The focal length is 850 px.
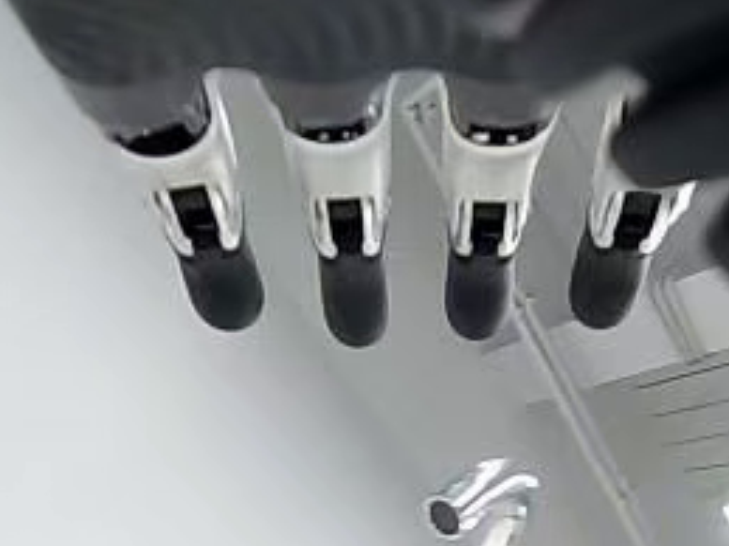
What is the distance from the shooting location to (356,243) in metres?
0.165

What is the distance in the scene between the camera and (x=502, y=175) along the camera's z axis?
15.0cm

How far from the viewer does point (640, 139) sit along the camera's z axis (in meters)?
0.071

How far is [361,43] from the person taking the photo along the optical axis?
3.36 inches

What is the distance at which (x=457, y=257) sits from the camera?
179 millimetres

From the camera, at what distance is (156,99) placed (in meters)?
0.104

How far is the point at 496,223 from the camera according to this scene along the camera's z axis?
16.4cm

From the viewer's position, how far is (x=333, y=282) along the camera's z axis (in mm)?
178

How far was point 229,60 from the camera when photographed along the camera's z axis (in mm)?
92
